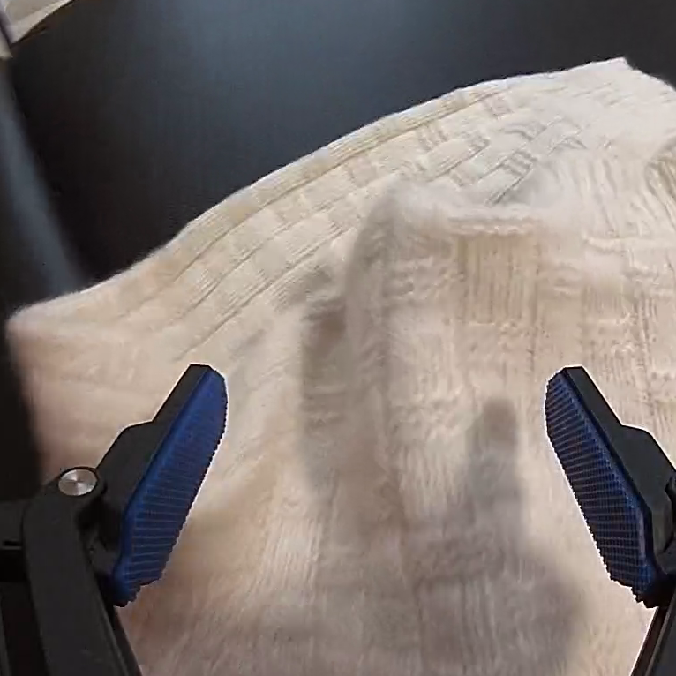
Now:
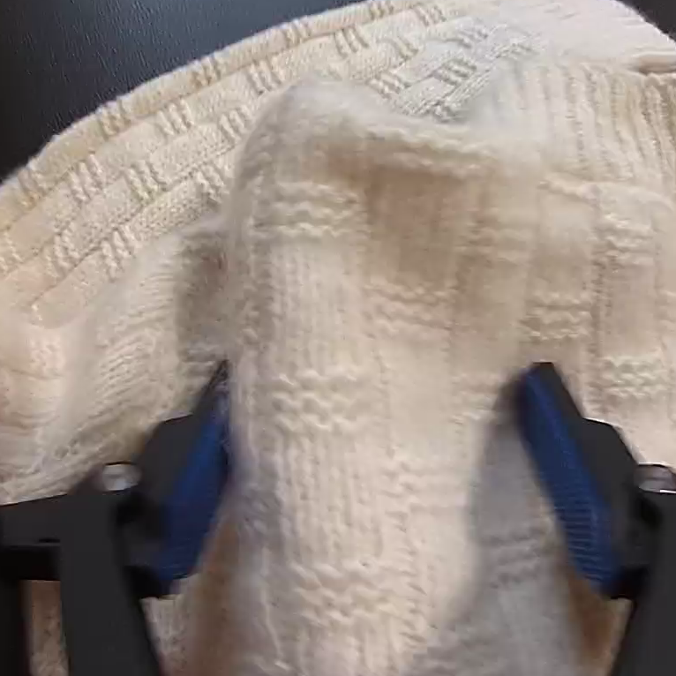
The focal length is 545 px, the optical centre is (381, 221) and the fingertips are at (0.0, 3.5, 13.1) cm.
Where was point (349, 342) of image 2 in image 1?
[445, 374]
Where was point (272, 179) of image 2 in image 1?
[387, 263]
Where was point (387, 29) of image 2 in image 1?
[462, 122]
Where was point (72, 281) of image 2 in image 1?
[217, 339]
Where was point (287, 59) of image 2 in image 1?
[380, 153]
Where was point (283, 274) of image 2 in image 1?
[398, 330]
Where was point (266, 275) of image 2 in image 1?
[387, 332]
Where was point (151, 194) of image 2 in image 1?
[279, 270]
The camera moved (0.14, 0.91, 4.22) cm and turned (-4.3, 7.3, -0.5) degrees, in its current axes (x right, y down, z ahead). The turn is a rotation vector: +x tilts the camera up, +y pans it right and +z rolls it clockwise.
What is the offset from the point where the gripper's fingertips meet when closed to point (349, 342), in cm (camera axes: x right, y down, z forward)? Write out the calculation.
Match in image 1: (445, 374)
Lens distortion: too large to triangulate
Depth: about 11.7 cm
Right of the camera = (x - centre x) * depth / focal length = (349 - 381) * 11.7 / 545 = -0.7 cm
Down from the camera = (y - centre y) * depth / focal length = (342 - 221) * 11.7 / 545 = 2.6 cm
Offset = (right, down, depth) - fingertips = (-0.7, 2.6, 11.7) - (0.0, 3.5, 13.1) = (-0.7, -0.9, -1.4) cm
Between the fingers? maybe
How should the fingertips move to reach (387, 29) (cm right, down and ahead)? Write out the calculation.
Match in image 1: (462, 122)
Lens distortion: too large to triangulate
Depth: about 22.0 cm
Right of the camera: about 0.2 cm
Down from the camera: about -8.1 cm
Offset = (right, down, depth) - fingertips = (0.2, -8.1, 22.0) - (0.0, 3.5, 13.1) = (0.2, -11.6, 8.9) cm
Between the fingers? no
